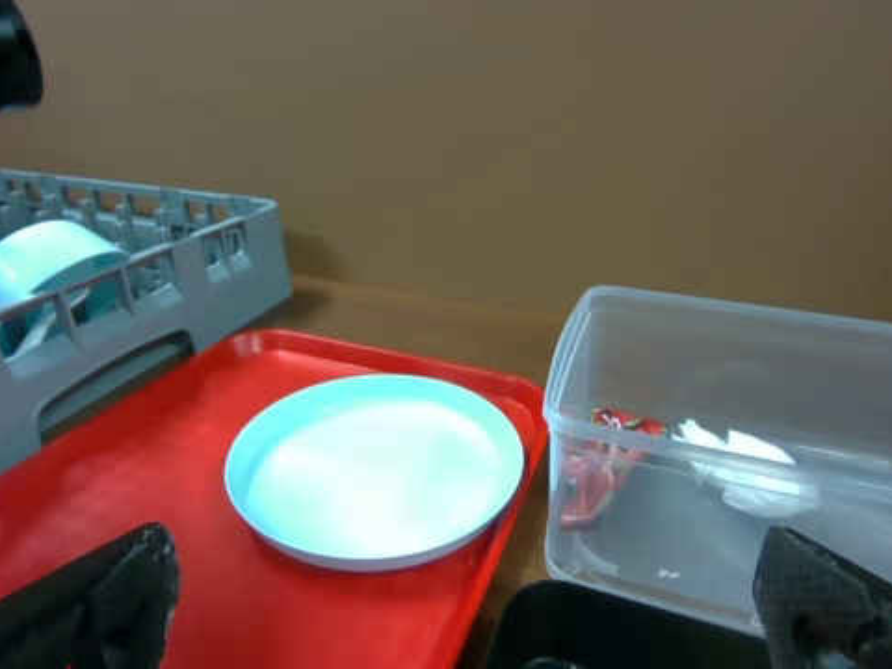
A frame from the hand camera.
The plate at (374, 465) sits 31.1 cm from the gripper's fingertips.
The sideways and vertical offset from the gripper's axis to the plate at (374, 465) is 6.2 cm to the left and 17.2 cm down.
